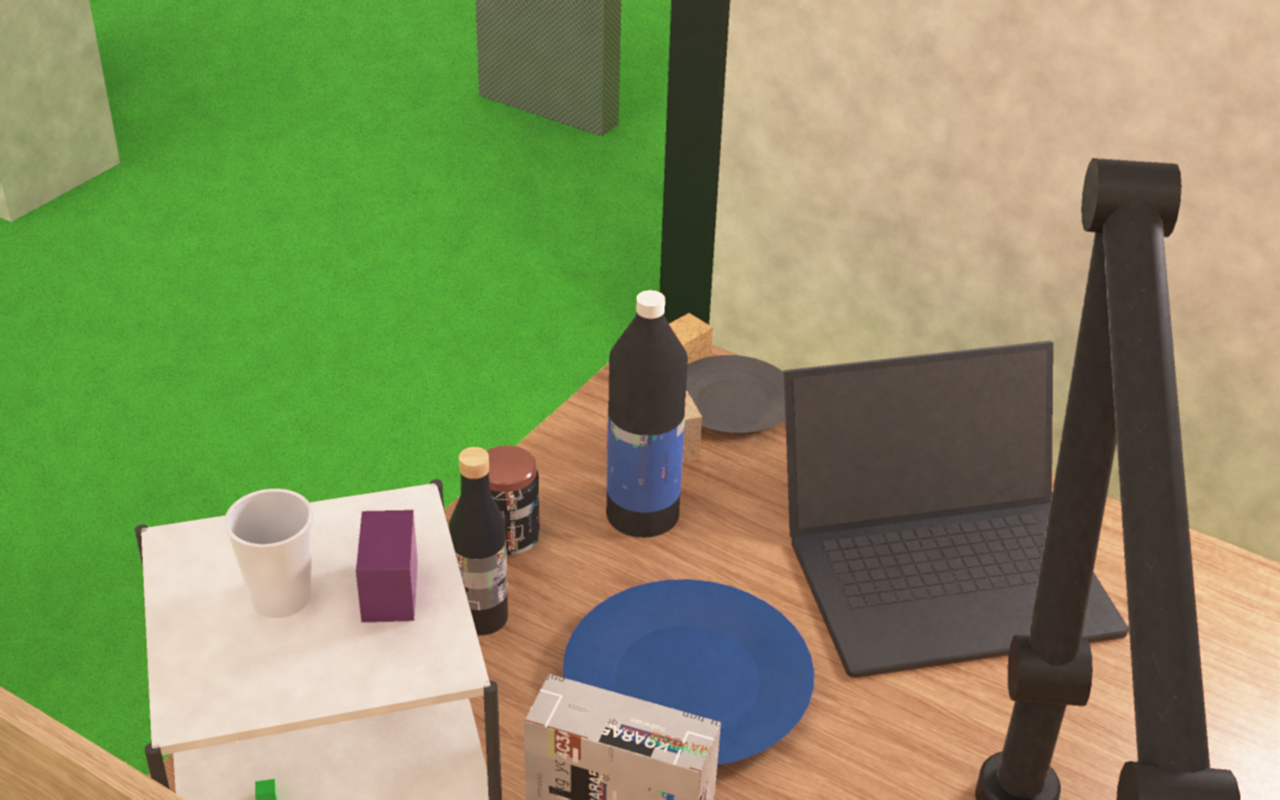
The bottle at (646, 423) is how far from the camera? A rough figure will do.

1.8 m, roughly.

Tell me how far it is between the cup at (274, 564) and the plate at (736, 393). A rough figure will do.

Looks like 0.9 m.

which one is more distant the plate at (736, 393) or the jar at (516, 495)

The plate is the more distant one.

